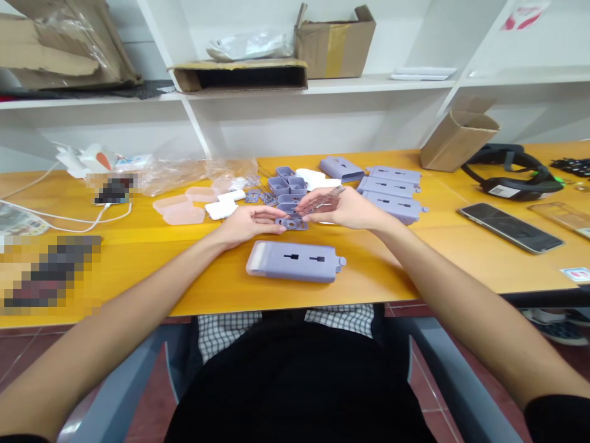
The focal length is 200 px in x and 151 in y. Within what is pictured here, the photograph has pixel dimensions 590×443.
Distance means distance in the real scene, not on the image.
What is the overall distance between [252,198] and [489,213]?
20.38 inches

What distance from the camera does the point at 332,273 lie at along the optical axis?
29.3 cm

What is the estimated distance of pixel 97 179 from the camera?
1.779ft

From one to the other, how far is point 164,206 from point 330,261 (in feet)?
1.247

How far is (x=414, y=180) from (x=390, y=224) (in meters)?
0.286

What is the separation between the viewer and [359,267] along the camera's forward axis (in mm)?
343

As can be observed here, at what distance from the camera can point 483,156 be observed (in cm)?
60.8

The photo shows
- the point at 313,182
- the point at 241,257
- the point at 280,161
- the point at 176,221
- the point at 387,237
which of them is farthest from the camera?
the point at 280,161

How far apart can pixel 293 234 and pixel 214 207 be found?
0.621 ft

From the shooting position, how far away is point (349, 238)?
0.394 meters

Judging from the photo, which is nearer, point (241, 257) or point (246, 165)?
point (241, 257)

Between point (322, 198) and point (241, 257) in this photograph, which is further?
point (241, 257)

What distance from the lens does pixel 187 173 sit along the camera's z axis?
52.0 centimetres

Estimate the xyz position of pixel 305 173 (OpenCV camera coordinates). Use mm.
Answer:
(26, -168, 518)

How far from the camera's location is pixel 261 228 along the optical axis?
335mm

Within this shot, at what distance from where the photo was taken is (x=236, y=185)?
48.3cm

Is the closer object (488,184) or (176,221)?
(176,221)

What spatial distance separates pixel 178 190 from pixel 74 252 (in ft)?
0.850

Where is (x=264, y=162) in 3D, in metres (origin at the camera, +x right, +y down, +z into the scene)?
(-0.092, -0.235, 0.580)

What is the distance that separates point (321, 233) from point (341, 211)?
11.9 cm

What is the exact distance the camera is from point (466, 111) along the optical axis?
55.0cm

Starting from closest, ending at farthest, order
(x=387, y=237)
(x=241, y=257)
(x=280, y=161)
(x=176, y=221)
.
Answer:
(x=387, y=237) → (x=241, y=257) → (x=176, y=221) → (x=280, y=161)

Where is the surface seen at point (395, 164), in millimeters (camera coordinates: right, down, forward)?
(313, -238, 631)
